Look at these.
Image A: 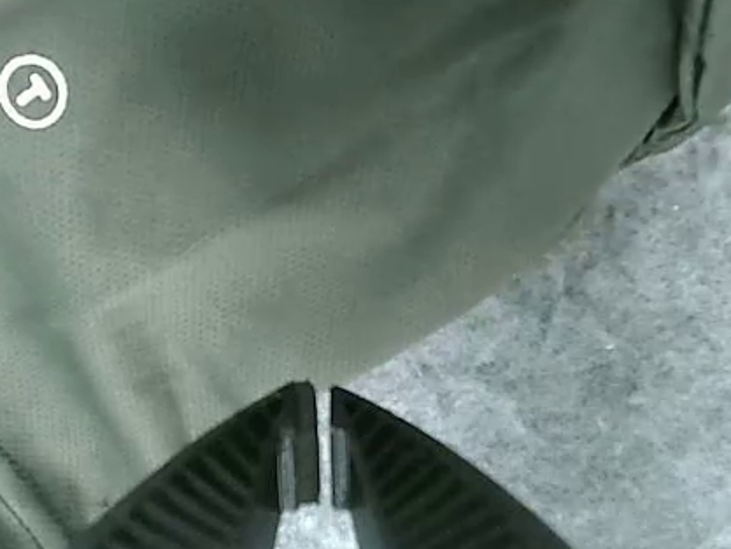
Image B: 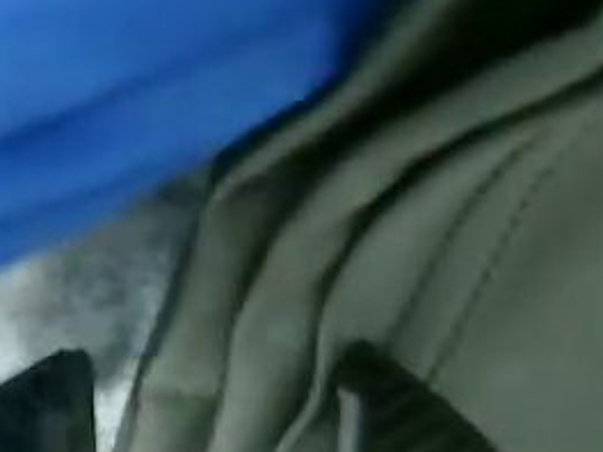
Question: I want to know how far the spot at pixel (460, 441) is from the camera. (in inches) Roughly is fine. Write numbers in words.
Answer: four inches

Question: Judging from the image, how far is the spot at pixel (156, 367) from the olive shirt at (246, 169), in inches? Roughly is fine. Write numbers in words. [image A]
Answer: two inches

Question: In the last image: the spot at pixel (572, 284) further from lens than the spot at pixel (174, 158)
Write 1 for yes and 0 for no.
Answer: 1

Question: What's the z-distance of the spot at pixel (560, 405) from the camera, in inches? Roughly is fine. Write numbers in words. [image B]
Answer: five inches

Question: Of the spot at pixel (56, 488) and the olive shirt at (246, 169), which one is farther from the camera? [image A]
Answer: the spot at pixel (56, 488)

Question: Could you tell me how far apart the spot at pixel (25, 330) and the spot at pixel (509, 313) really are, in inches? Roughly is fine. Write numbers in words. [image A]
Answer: four inches

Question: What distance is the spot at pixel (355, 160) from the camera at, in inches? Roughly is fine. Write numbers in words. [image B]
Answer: four inches

